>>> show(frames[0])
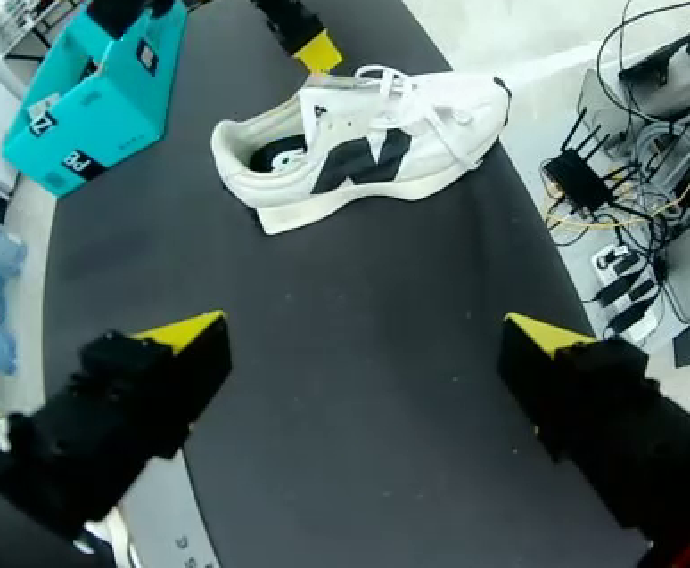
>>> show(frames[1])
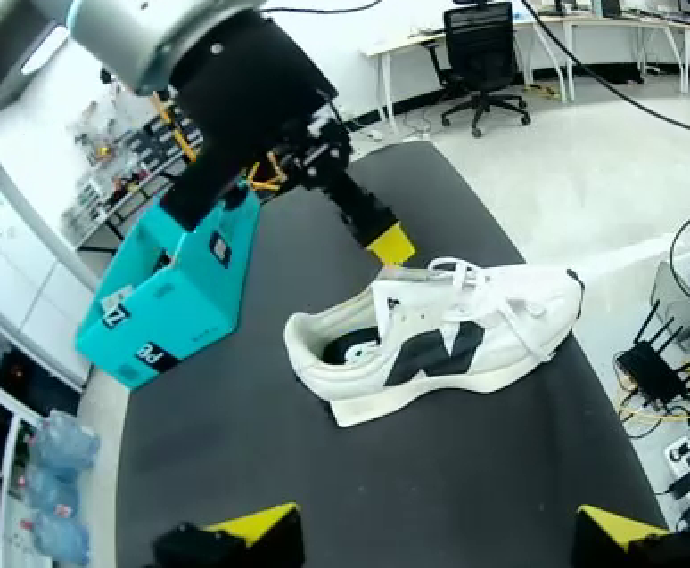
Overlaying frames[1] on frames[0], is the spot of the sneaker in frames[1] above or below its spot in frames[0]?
Below
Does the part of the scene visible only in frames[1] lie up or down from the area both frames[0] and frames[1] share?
Up
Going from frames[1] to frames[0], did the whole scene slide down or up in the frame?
Up
